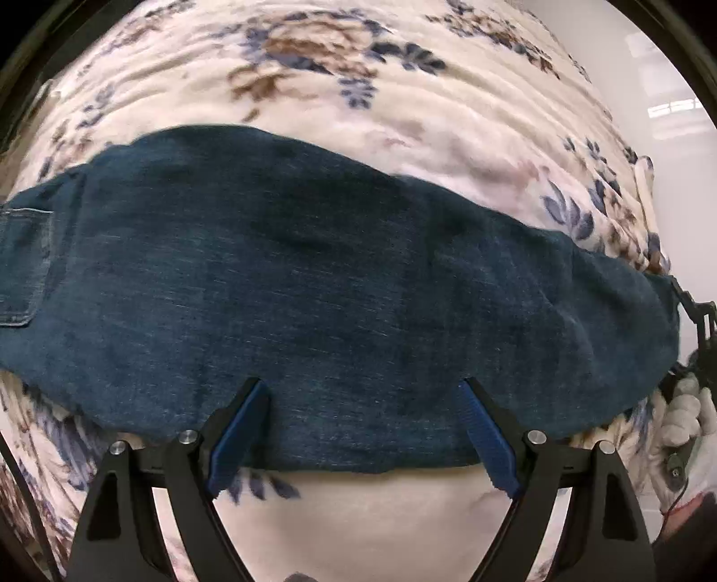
**Question:** Depth estimate for the floral blanket at pixel (403, 116), please.
**Answer:** 0.162 m

**Question:** Any idea how far pixel (142, 387) is from the floral blanket at pixel (403, 116)?
**Answer:** 0.228 m

**Question:** Find the distance between pixel (354, 393) and the camera.
**Answer:** 0.120 m

**Question:** Determine the distance from pixel (313, 304) to pixel (521, 198).
**Answer:** 0.166 m

**Question:** Which is nearer to us in this shot, pixel (313, 304) or pixel (521, 198)?
**Answer:** Pixel (313, 304)

**Question:** Which one is more distant from the lens: pixel (142, 387) or pixel (335, 66)?
**Answer:** Pixel (335, 66)

**Question:** From this vantage point, how far off is pixel (188, 399)?
**Answer:** 0.106 m

**Question:** how far away is pixel (335, 66) from pixel (188, 399)
**Answer:** 0.248 m

